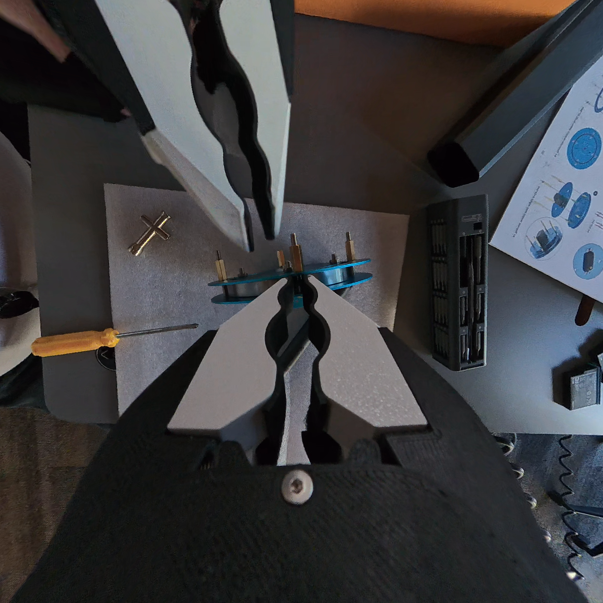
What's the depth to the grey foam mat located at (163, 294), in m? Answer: 0.251
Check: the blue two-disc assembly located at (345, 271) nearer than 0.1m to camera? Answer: no
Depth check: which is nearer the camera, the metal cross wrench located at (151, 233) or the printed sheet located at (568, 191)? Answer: metal cross wrench
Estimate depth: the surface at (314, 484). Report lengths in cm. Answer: 5.1
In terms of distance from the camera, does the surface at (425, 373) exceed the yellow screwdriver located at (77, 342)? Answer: no
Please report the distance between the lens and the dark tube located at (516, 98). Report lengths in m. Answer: 0.219
